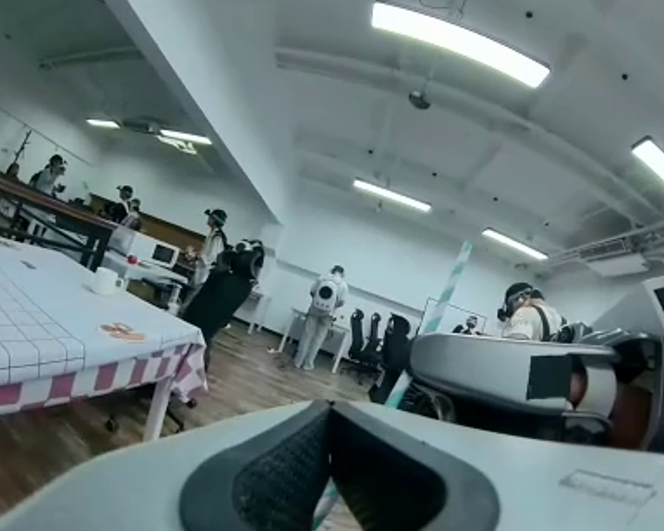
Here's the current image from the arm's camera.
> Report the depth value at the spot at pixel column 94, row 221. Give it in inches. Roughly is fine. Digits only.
53
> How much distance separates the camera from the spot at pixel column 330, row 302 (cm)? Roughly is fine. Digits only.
354
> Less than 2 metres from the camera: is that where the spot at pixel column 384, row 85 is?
no
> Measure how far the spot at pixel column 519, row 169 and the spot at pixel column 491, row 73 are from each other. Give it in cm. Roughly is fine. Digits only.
147
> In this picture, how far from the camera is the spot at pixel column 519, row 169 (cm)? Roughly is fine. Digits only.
298
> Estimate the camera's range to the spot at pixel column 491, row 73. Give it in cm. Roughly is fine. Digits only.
201
